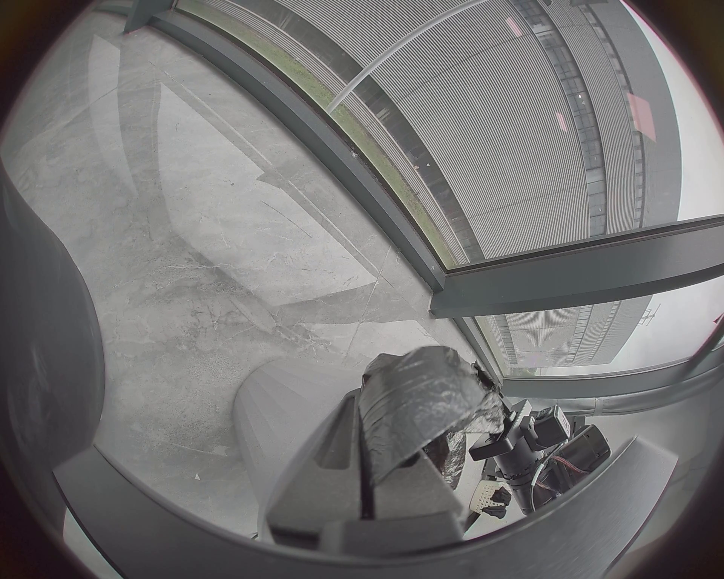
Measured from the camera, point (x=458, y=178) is 39.3 cm away.
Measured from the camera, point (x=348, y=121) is 35.0 cm away.
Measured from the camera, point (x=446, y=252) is 57.9 cm away.
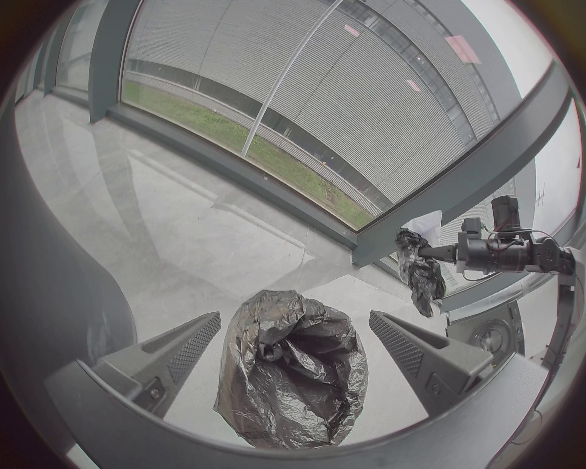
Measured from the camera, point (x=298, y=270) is 49.5 cm away.
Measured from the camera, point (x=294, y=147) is 48.8 cm away.
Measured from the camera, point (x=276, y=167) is 55.1 cm away.
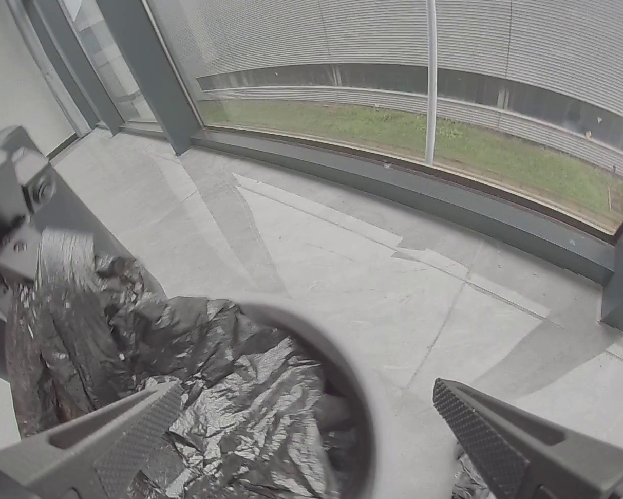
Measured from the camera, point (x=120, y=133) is 164.4 cm away.
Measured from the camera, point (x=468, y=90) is 36.8 cm away.
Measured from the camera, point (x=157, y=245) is 62.9 cm away.
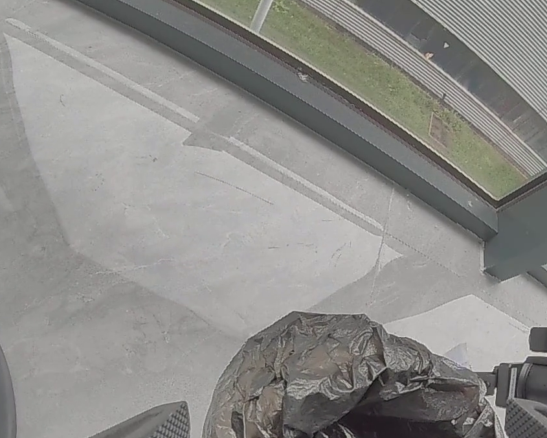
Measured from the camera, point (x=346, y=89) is 55.7 cm away.
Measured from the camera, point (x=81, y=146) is 39.5 cm away.
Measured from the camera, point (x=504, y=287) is 56.7 cm away.
